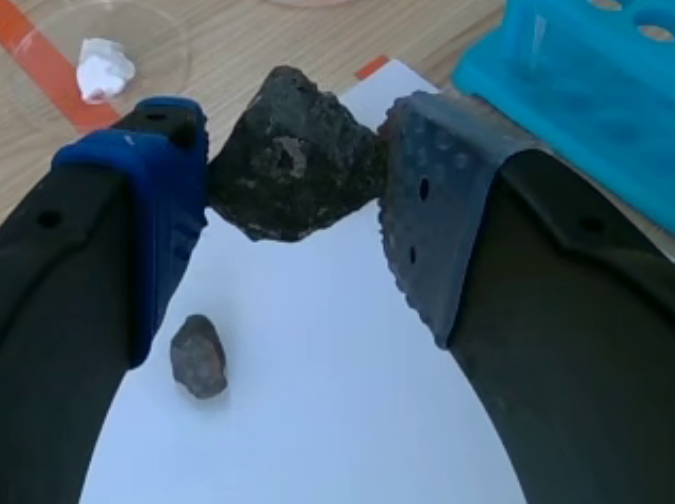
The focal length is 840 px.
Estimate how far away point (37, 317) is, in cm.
9.0
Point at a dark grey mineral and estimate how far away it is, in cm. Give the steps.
Location: (292, 181)
Edge pixels: (248, 237), (344, 107)
Apparent size = sqrt((344 - 248)^2 + (237 - 107)^2) = 162 px
Physical size ≈ 2.8 cm
Depth = focal length * physical size / apparent size = 840 * 2.8 / 162 = 14.5 cm
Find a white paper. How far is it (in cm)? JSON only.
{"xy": [384, 502], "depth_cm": 27.4}
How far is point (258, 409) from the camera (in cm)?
29.7
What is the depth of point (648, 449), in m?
0.084
